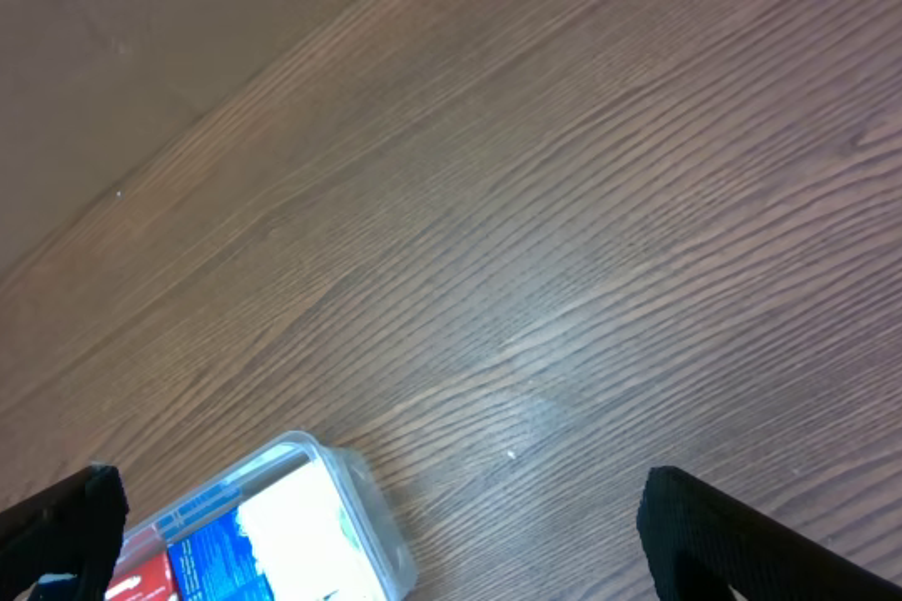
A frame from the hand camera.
Q: distance gripper fingertips→the container at pixel (291, 451), in cm? A rough figure will do.
A: 31 centimeters.
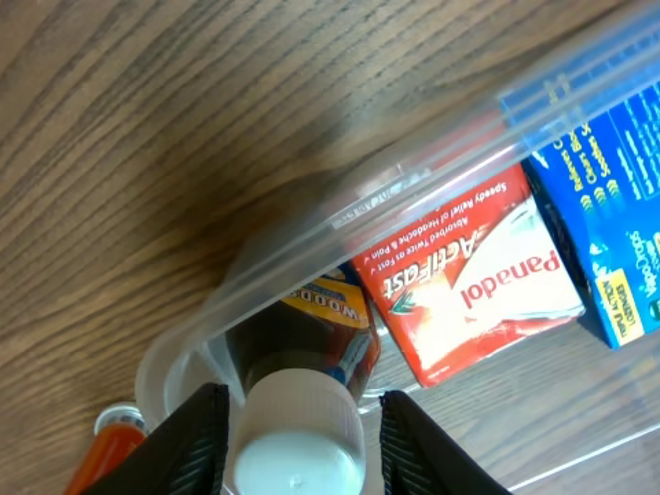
Q: distance gripper fingertips→the container at pixel (580, 418), in cm? A rough figure will do.
A: 21 centimeters.
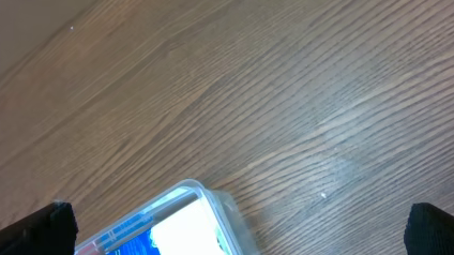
Q: distance gripper fingertips→the container at pixel (187, 192), in cm? A rough figure will do.
A: 30 centimeters.
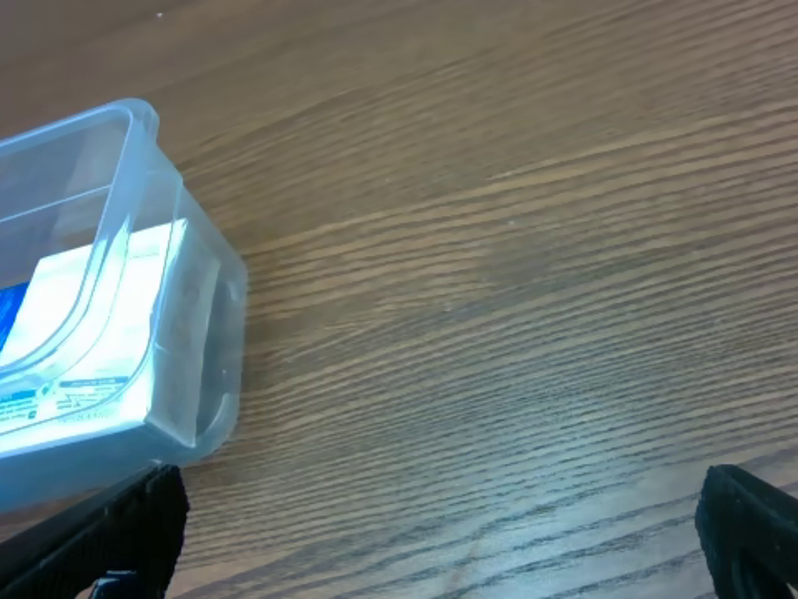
Q: distance gripper fingertips→the container at pixel (49, 207), in cm? A rough figure will do.
A: 26 centimeters.
